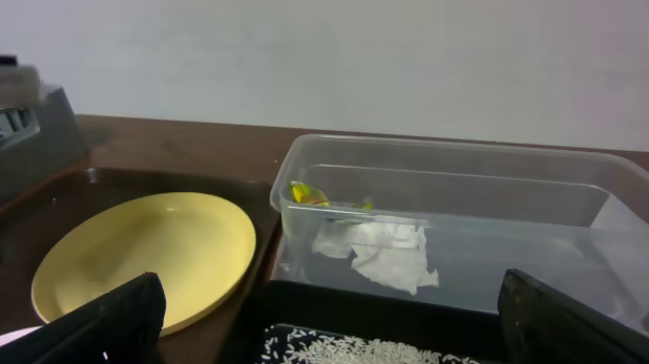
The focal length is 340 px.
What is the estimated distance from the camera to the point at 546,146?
1.906 ft

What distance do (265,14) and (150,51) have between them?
0.715 feet

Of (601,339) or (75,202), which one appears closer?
(601,339)

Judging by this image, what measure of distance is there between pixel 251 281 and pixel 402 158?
18.8 cm

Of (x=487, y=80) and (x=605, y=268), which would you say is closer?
(x=605, y=268)

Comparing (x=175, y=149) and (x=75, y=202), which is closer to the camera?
(x=75, y=202)

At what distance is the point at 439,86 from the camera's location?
0.55 m

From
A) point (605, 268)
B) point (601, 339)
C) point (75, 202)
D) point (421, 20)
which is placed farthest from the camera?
point (421, 20)

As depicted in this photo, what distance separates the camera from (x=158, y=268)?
32.1cm

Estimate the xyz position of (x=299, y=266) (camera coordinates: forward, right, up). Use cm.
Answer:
(30.8, -2.2, -7.6)

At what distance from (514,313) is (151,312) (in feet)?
0.31

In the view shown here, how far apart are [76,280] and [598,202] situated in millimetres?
502

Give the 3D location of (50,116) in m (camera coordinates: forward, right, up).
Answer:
(0.470, -0.382, 0.091)

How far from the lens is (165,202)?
38.8cm

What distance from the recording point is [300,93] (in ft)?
1.93

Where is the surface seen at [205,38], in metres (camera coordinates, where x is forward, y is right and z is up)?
(0.557, -0.197, 0.238)

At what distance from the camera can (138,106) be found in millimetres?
641

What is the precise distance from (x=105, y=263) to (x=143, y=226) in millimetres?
56

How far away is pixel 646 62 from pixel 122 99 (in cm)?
86.5

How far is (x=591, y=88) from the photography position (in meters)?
0.52

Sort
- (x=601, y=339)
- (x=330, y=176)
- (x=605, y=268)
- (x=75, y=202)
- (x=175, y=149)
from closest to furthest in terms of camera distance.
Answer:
1. (x=601, y=339)
2. (x=605, y=268)
3. (x=330, y=176)
4. (x=75, y=202)
5. (x=175, y=149)

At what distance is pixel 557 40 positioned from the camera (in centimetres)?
49.1

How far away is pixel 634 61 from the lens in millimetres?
493
